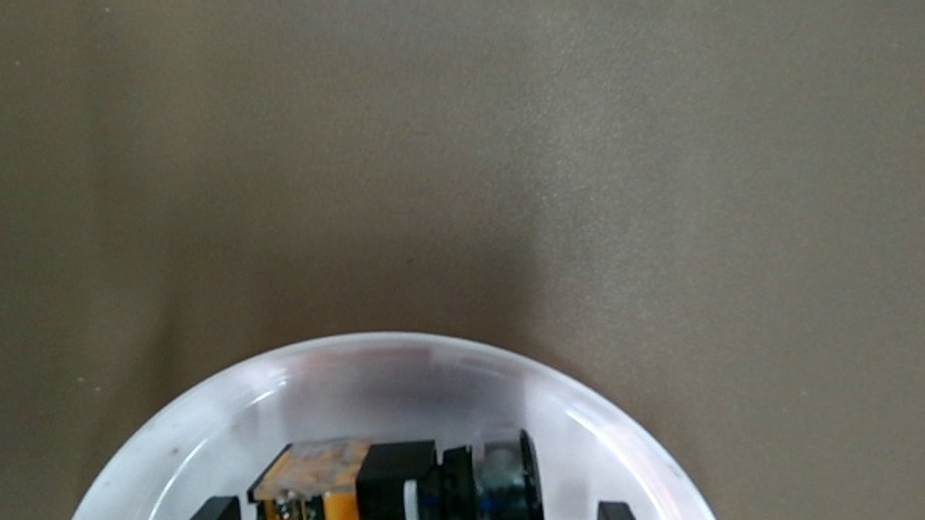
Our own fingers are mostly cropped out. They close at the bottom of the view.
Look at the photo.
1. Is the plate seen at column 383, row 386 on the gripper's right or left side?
left
